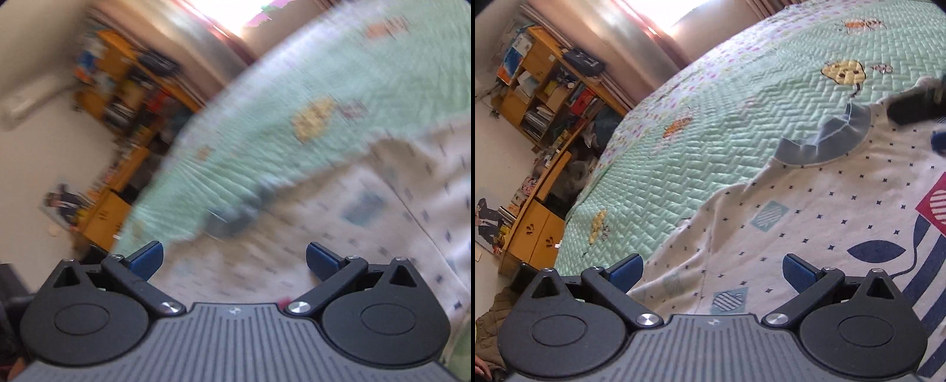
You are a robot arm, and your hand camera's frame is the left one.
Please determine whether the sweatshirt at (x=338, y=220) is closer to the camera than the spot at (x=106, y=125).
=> yes
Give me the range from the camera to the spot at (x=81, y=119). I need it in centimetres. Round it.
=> 202 cm
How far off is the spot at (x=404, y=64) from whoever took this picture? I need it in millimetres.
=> 198 mm
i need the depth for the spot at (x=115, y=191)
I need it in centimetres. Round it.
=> 152 cm
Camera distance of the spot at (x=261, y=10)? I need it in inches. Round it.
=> 62 in
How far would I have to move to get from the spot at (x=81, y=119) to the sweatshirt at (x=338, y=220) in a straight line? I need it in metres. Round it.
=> 2.79 m
